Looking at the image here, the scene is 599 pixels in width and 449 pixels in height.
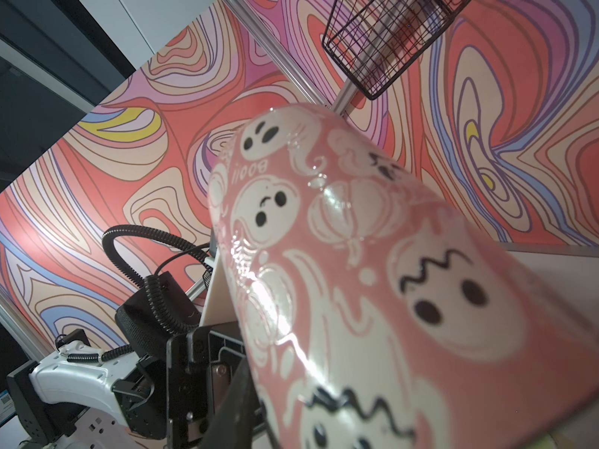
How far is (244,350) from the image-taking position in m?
0.144

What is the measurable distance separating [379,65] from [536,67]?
21.1 centimetres

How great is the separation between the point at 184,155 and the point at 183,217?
0.566ft

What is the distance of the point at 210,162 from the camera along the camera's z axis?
72.0 centimetres

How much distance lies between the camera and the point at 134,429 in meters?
0.240

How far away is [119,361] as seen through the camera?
28.7 cm

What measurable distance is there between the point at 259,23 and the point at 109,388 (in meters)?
0.864

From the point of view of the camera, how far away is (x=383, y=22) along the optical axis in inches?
17.05

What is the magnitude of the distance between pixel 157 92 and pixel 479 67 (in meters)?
0.764

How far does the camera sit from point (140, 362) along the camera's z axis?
23.4 centimetres

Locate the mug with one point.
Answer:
[380, 291]

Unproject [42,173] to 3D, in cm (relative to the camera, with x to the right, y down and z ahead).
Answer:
(-73.4, -13.9, 65.2)

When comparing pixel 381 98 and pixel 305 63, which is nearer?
pixel 381 98

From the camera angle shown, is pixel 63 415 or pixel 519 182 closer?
pixel 63 415

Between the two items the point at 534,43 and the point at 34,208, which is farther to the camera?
the point at 34,208

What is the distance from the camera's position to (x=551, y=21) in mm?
311

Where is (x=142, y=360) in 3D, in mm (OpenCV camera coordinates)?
(-153, 123, 231)

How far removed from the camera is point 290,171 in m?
0.078
